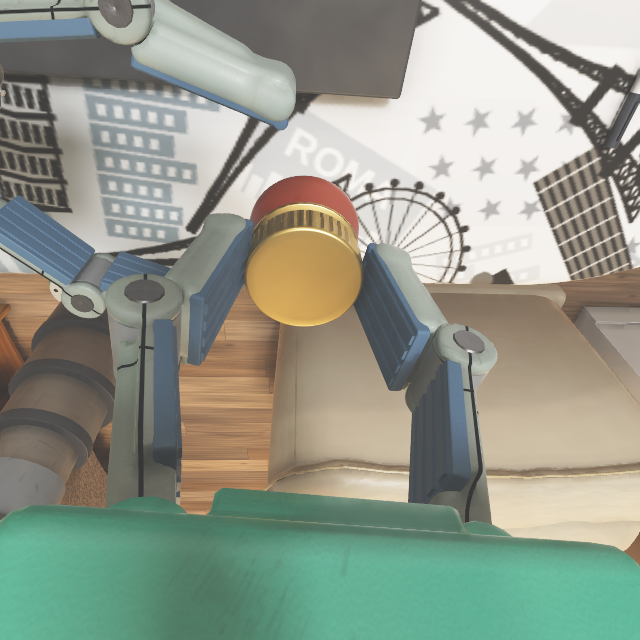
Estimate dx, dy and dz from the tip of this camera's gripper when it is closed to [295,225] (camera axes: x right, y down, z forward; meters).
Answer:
(-0.002, -0.014, -0.008)

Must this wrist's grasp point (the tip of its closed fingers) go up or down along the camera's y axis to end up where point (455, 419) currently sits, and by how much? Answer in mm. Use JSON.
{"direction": "down", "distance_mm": 31}

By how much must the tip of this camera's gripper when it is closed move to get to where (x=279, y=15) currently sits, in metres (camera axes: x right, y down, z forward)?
(-0.021, -0.180, 0.138)

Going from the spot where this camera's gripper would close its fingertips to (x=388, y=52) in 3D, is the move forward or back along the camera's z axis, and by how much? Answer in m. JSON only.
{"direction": "forward", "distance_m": 0.156}

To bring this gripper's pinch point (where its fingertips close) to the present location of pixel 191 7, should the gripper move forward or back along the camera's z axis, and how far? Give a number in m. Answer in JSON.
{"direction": "forward", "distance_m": 0.134}

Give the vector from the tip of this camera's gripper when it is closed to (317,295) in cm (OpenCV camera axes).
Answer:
(0.4, 0.5, 0.5)

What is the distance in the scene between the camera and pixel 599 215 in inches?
15.82

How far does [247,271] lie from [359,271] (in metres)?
0.033

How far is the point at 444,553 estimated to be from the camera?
0.045 m

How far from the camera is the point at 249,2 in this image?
25.9 cm

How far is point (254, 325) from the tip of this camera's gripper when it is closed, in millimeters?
1343

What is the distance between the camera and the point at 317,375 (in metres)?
0.959

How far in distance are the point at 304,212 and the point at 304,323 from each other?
0.118 ft

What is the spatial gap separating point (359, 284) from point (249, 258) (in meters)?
0.034

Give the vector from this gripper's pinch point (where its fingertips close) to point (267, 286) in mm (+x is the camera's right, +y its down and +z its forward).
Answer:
(-12, 2, 2)

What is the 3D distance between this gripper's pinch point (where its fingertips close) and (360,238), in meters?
0.294

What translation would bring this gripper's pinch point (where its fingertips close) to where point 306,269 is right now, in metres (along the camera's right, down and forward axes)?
(0.000, -0.003, -0.001)

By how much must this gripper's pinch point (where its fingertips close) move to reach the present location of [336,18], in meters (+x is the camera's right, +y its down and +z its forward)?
(0.015, -0.179, 0.140)

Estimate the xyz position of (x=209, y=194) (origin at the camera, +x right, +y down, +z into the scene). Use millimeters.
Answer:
(-99, -113, 376)

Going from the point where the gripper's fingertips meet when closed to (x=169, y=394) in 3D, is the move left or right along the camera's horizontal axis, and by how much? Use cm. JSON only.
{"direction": "left", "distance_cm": 2.1}
